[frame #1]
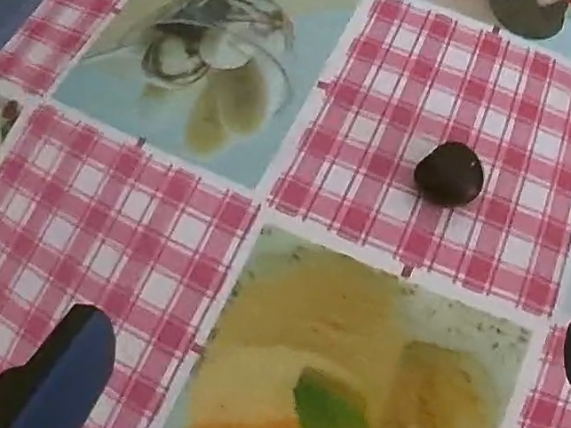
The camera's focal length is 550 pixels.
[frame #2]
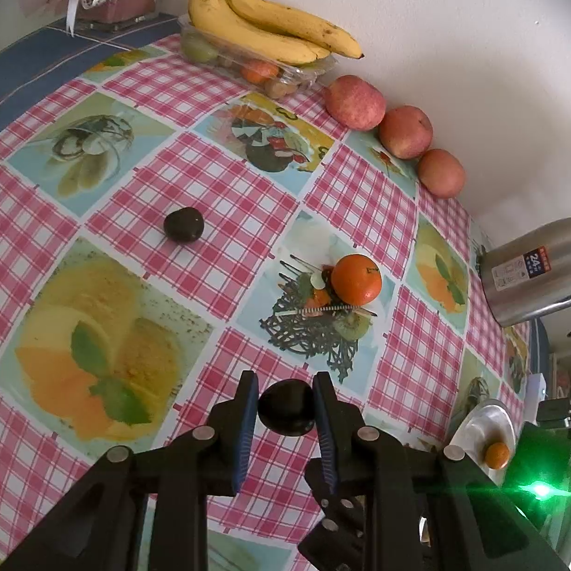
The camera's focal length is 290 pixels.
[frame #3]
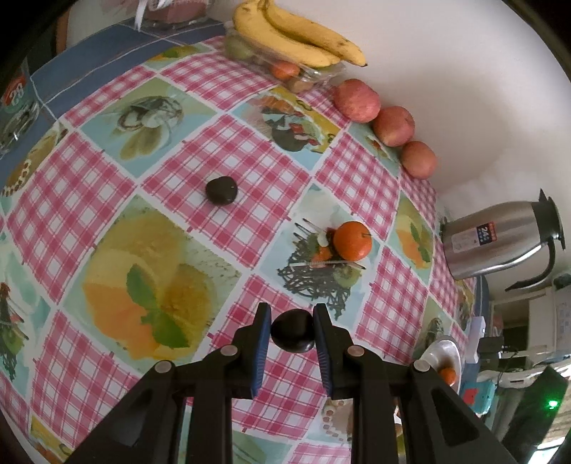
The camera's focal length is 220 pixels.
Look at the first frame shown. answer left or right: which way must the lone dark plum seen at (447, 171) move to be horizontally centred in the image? left
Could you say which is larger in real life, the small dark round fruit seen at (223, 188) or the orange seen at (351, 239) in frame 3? orange
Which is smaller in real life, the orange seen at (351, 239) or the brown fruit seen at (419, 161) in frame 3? orange
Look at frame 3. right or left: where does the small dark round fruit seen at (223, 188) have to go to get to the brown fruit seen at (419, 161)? right
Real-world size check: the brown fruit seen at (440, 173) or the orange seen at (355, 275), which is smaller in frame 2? orange
